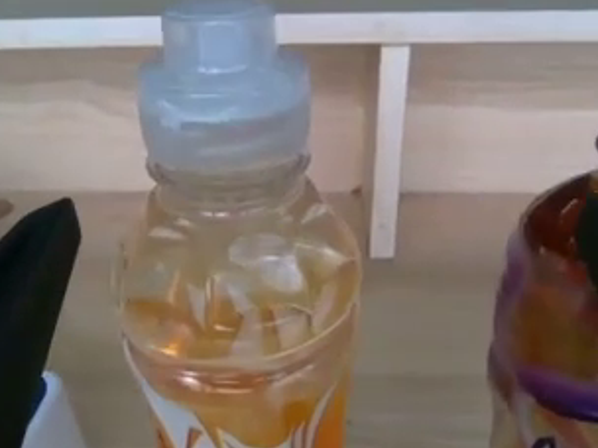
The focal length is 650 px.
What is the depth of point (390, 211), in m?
0.444
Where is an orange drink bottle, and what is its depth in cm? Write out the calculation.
Location: (240, 342)
Edge pixels: (119, 282), (360, 282)
Apparent size = 360 - 119 = 241 px
Actual size ≈ 5.9 cm
Depth = focal length · actual size / apparent size = 650 · 5.9 / 241 = 15.9 cm
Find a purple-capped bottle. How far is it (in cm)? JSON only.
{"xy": [571, 390], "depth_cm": 15.1}
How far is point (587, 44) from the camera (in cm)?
45.8
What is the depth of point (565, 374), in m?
0.151
